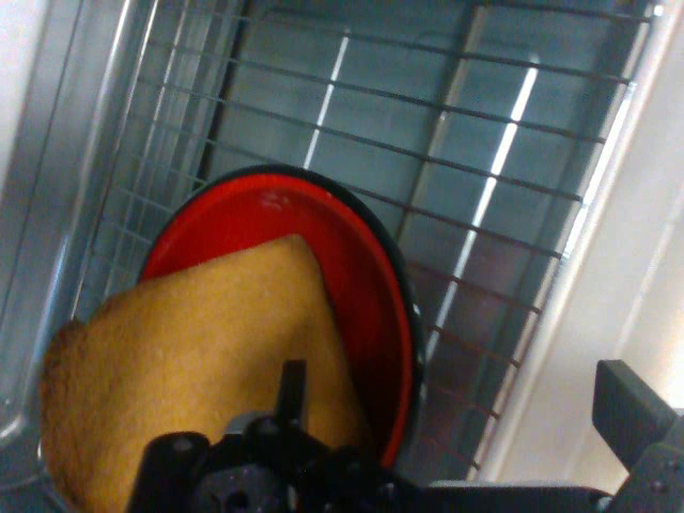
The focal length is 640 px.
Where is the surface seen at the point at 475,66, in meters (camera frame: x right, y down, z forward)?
(0.075, -0.107, 0.366)

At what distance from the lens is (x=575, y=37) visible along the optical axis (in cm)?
33.5

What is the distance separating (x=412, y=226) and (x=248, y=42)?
0.624ft

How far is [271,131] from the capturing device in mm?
449

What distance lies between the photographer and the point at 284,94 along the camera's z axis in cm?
44.3

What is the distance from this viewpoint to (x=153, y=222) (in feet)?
1.582

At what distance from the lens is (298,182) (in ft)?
1.113

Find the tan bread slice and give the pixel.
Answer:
(181,374)

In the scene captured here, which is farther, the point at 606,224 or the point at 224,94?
the point at 224,94

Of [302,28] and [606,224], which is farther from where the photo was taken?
[302,28]

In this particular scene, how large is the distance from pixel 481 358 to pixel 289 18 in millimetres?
261

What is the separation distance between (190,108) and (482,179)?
0.237m

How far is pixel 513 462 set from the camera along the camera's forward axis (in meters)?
0.335

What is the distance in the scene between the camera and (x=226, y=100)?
474 mm

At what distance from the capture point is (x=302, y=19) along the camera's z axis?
0.437 m

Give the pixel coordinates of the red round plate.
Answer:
(363, 290)

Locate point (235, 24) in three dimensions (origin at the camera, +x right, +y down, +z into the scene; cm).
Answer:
(-7.7, -16.7, 46.9)

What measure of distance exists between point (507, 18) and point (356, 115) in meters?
0.105
